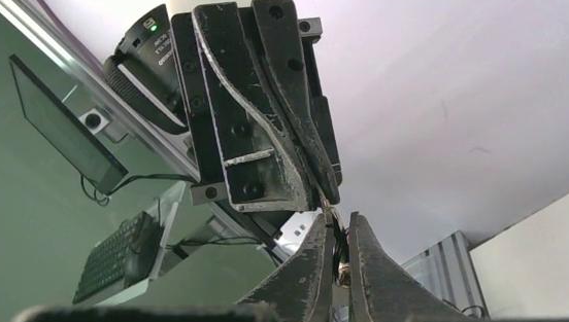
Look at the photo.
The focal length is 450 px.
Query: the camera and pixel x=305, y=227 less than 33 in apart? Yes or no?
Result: Yes.
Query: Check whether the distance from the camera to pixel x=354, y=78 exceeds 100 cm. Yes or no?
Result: No.
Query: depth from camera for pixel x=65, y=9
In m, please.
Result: 0.756 m.
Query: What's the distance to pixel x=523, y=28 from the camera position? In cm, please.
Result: 62.4 cm.
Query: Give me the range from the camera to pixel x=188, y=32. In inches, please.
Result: 8.9 in.
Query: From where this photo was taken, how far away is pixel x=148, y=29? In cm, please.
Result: 29.3 cm.
